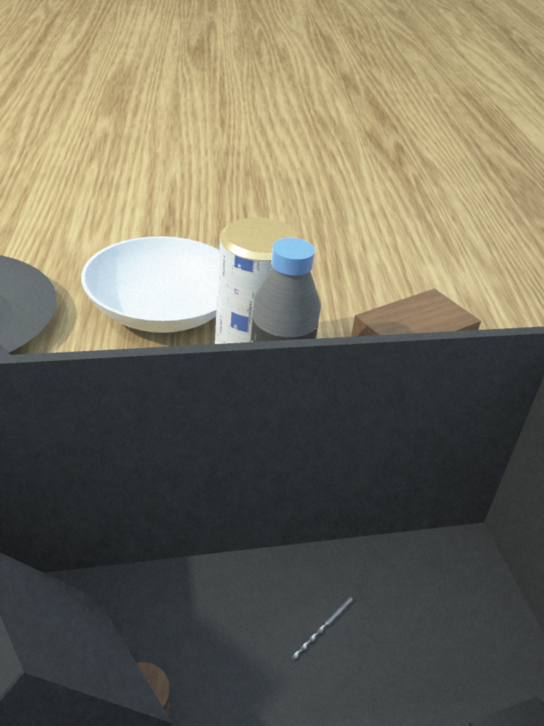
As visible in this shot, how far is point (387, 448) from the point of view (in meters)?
0.445

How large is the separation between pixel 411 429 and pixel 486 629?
13.3 centimetres

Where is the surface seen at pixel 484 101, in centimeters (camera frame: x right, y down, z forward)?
(37.5, -46.0, 127.8)

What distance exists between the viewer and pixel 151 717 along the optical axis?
309mm

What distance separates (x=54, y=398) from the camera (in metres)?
0.369

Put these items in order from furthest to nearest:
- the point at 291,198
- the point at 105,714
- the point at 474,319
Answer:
the point at 291,198 > the point at 474,319 > the point at 105,714

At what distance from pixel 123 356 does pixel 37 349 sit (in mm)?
298

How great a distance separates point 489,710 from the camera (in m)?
0.408

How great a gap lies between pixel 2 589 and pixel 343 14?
168.9 cm

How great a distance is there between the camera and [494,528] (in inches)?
19.73

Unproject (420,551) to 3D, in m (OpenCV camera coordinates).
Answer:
(0.100, 0.127, 0.491)

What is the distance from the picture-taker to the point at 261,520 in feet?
1.523

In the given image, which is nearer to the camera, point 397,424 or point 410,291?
point 397,424

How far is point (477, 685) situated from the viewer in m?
0.419

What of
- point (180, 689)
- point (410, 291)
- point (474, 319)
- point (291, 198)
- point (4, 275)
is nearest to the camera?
point (180, 689)

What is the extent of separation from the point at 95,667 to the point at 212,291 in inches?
17.45

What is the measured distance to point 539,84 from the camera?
1.392 metres

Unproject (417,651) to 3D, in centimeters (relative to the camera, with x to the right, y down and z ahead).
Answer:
(8.7, 17.2, 43.2)

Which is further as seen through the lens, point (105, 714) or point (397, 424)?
point (397, 424)

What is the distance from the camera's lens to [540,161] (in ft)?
3.537

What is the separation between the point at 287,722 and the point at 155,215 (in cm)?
59.5

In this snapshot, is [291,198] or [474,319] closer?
[474,319]

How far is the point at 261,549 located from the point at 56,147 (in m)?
0.697
